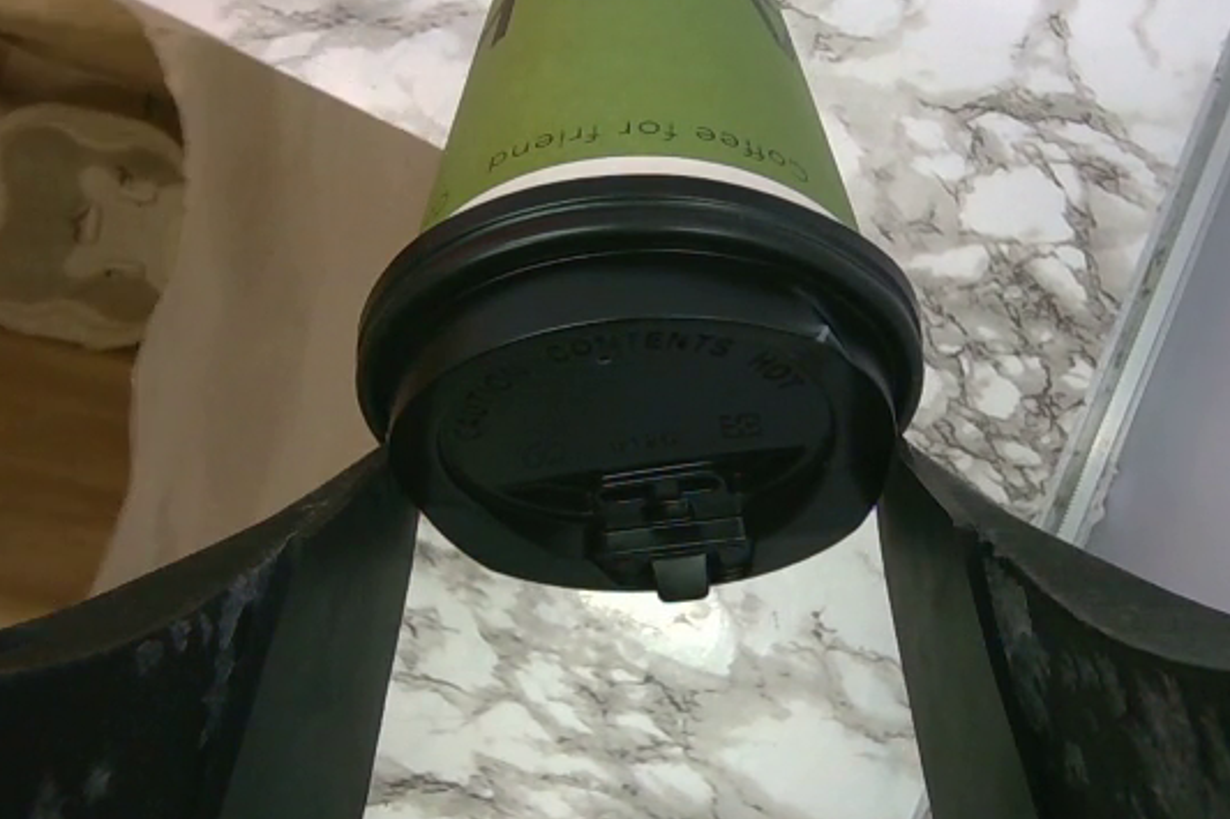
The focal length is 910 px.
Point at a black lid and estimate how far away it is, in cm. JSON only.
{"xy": [638, 381], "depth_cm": 11.6}
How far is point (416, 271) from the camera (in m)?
0.115
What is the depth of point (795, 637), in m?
0.469
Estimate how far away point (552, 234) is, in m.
0.109
